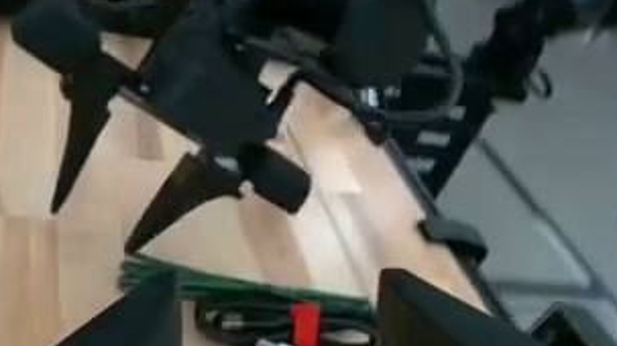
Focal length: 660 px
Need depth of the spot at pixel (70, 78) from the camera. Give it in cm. 33.7 centimetres.
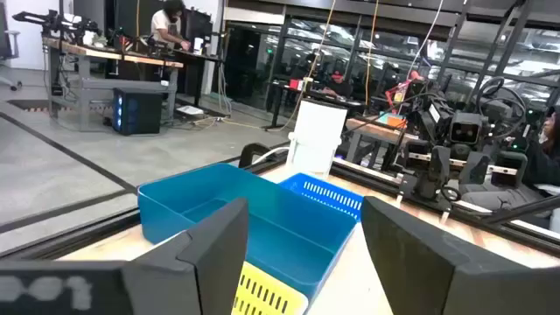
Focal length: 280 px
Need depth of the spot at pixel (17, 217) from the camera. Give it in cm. 150.7 centimetres.
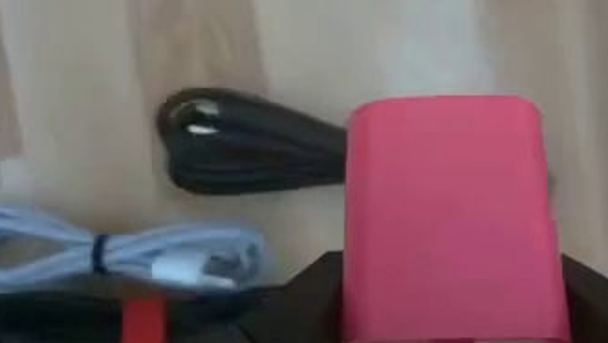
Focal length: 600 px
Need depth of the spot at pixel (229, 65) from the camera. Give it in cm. 23.3 centimetres.
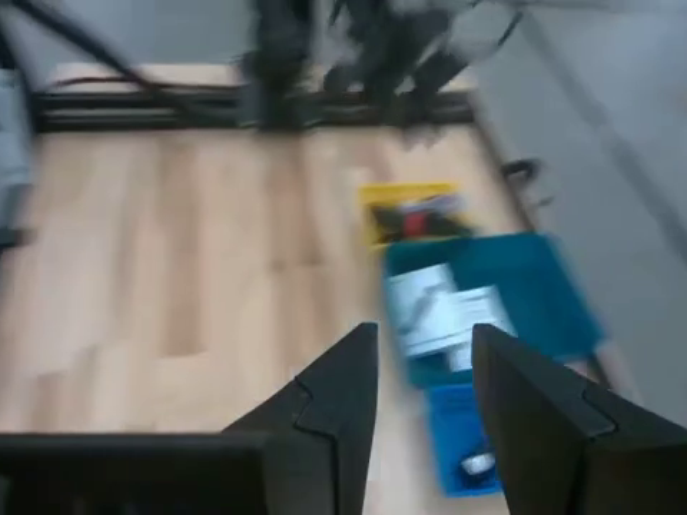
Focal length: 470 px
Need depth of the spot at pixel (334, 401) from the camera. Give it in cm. 6.8 centimetres.
